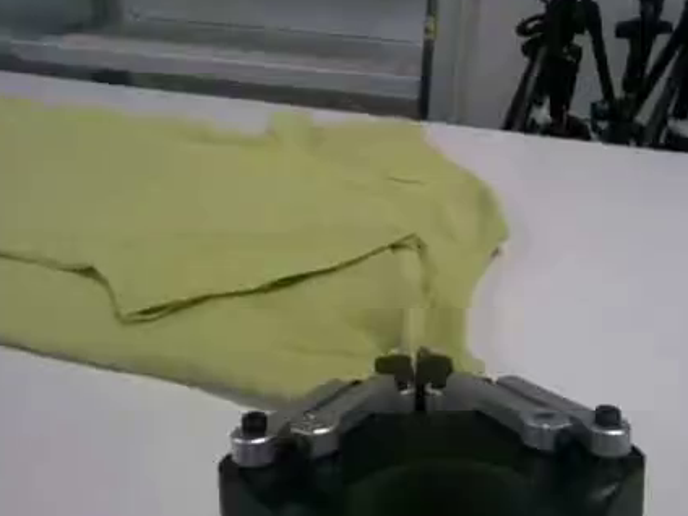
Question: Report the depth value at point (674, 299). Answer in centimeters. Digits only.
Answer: 29.3

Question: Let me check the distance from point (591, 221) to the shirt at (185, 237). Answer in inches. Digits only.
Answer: 11.2

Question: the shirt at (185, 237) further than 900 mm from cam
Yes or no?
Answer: no

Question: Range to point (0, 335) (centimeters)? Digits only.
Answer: 27.4

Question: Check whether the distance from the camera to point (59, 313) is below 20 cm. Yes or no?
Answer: no

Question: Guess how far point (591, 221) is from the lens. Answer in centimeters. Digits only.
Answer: 37.9

